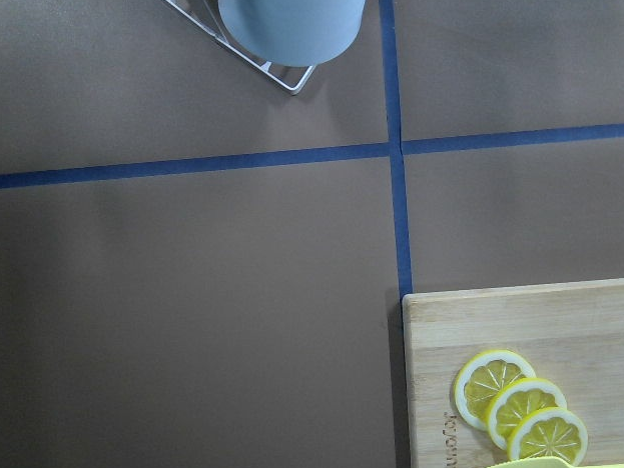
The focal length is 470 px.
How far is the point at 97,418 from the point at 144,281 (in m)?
0.109

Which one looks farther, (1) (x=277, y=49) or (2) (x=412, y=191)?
(2) (x=412, y=191)

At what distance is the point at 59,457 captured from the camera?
0.345 meters

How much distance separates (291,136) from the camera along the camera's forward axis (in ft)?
1.086

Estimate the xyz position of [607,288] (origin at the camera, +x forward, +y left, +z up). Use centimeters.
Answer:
(32.4, -20.7, -3.8)

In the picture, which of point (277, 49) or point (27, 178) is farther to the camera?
point (27, 178)

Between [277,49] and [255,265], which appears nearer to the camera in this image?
[277,49]

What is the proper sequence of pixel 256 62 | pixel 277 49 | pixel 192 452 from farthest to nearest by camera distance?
pixel 192 452
pixel 256 62
pixel 277 49

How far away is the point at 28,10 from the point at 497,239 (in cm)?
36.8

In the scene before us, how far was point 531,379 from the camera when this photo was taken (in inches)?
12.62

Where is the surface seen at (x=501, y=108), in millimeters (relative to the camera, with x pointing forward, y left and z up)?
(330, -134, 89)

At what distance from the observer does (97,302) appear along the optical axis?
338 mm

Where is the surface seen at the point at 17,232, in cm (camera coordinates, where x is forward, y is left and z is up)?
(33.5, 21.1, 0.1)

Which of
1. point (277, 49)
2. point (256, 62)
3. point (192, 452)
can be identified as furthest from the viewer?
point (192, 452)

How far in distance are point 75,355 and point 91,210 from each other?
10.7cm

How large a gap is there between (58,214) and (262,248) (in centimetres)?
14.8

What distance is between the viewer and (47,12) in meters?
0.325

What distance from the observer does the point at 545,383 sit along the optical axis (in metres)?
0.319

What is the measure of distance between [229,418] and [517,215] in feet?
0.843

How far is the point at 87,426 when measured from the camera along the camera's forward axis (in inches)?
13.54

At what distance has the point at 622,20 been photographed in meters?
0.326

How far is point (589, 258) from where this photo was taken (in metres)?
0.337

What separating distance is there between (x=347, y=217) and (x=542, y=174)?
0.470ft
